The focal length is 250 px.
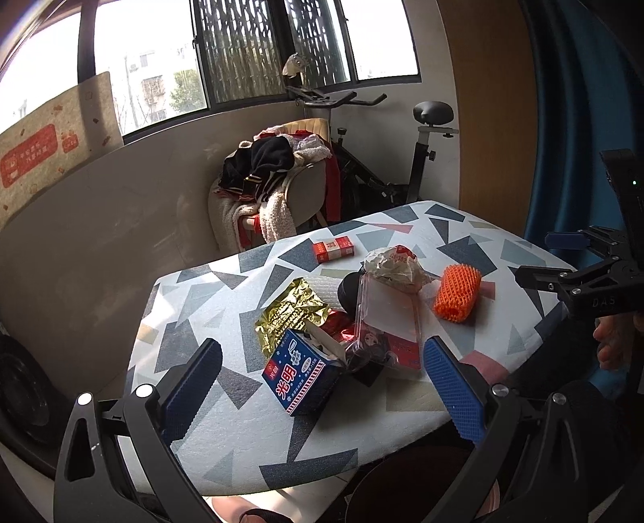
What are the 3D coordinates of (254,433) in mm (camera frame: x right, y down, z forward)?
(-85, 215, 260)

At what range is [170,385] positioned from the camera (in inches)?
2.88

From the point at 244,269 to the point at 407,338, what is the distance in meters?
0.431

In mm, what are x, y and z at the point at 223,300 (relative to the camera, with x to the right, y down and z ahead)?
(-210, 71, 511)

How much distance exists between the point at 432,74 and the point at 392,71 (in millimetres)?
337

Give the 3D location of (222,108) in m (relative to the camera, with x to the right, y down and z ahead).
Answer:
(-0.610, -0.995, 1.232)

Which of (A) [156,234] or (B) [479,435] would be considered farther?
(A) [156,234]

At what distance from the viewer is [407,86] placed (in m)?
1.080

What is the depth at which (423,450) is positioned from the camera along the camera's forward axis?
1.042 feet

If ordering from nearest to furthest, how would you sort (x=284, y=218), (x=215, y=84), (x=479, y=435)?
(x=479, y=435) < (x=284, y=218) < (x=215, y=84)

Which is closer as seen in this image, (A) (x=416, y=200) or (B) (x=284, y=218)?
(B) (x=284, y=218)

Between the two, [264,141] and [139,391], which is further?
[264,141]

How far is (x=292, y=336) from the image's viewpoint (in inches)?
11.58

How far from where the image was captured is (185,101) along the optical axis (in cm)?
105.9

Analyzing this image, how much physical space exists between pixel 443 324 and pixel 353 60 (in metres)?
1.781

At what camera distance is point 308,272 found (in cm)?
54.6

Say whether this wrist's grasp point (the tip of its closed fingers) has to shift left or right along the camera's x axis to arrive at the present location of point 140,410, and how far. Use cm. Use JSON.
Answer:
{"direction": "left", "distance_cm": 5.8}

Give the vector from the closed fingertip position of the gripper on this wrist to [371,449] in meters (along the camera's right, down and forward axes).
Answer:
(0.060, 0.178, 0.097)

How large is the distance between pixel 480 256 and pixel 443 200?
39.08 inches

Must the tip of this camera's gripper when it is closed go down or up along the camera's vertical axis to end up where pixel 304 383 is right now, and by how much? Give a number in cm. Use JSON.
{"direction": "down", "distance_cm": 9.6}

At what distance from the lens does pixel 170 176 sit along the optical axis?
3.320 feet

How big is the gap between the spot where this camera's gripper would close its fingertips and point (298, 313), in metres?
0.230

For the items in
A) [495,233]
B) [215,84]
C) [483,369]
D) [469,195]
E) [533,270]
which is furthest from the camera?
[215,84]

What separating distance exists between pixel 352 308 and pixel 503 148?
738 millimetres

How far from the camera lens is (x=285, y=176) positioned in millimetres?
984

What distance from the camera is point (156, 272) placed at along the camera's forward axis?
3.550 feet

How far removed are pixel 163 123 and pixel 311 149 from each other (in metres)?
0.886
